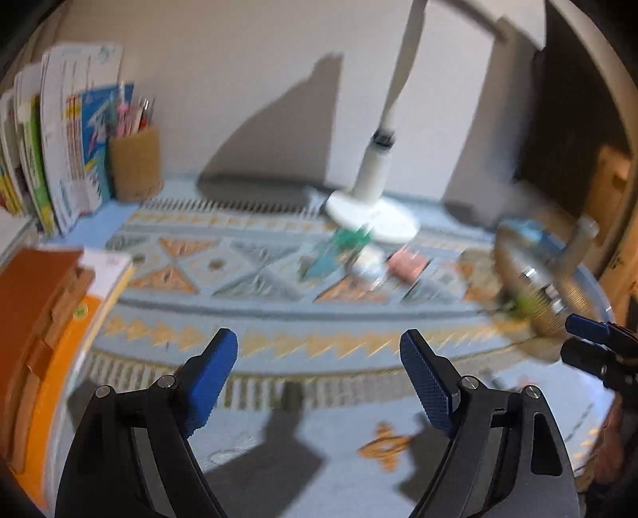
### Estimate how far from the lens pixel (438, 176) is. Tell me briefly.
44 centimeters, roughly.

### How far does the camera sit from pixel (331, 314)? Answer in a sentence.
Its depth is about 23 centimeters.

### I want the one farther from the camera, pixel (461, 271) or pixel (249, 257). Answer in a sentence.
I'd go with pixel (461, 271).

### How far off is pixel (138, 342) from whoever took this picture? Answer in a sentence.
I'd say 16 centimeters.

### distance from camera to pixel (436, 229)? Answer in a sentence.
Its depth is about 42 centimeters.

### How far away from the viewer does pixel (390, 321) sit? Answer in a sentence.
I'd say 23 centimeters.

### How far is pixel (138, 342) from pixel (436, 229)? Answer in a sentence.
I get 47 centimeters.

### Pixel (438, 176) from pixel (249, 257), distance? Tell me briefly.
About 42 centimeters apart.

